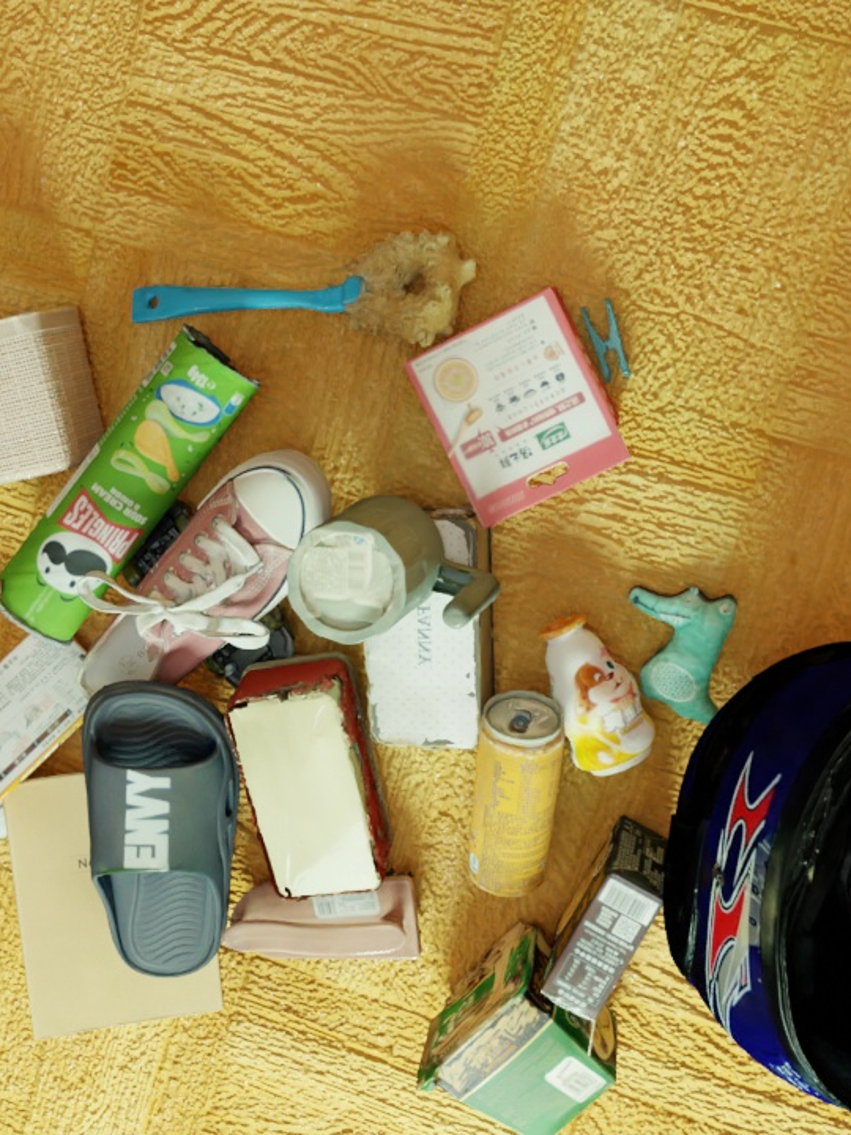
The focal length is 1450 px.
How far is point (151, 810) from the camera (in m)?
0.987
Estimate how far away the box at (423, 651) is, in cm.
102.3
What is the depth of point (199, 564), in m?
0.947
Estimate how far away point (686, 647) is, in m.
0.987
